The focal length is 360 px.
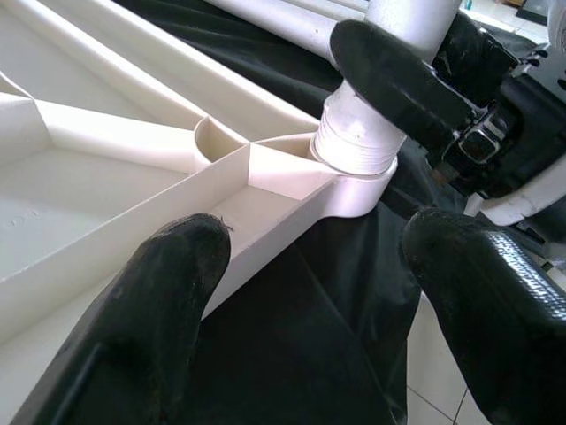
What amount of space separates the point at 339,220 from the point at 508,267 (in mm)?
187

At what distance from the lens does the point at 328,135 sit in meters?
0.22

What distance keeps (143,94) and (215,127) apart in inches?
3.14

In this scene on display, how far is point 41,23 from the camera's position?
32.7cm

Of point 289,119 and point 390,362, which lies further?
point 289,119

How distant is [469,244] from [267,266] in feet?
0.50

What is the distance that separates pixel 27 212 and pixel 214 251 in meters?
0.17

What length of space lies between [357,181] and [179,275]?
174mm

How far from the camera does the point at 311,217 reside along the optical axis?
22.7 cm

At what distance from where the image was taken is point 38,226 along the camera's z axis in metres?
0.19

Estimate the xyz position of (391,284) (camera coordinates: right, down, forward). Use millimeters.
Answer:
(67, 48, 231)

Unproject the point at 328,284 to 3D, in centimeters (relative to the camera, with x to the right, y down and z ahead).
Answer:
(2.5, 4.4, 21.3)

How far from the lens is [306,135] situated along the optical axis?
0.25 meters

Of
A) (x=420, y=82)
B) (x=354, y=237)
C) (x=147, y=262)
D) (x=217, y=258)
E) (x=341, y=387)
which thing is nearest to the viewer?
(x=147, y=262)

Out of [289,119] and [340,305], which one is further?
[289,119]

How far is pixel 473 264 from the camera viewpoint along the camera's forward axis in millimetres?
69

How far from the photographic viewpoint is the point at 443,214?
0.09 metres

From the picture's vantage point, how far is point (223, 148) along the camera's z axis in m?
0.24

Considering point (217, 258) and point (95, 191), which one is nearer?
point (217, 258)

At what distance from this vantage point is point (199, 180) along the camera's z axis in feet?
0.61

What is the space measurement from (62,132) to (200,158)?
0.297ft

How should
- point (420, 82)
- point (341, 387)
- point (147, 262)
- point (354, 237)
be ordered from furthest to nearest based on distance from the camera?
point (354, 237), point (341, 387), point (420, 82), point (147, 262)

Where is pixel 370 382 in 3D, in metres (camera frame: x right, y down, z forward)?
(0.044, 0.091, 0.189)
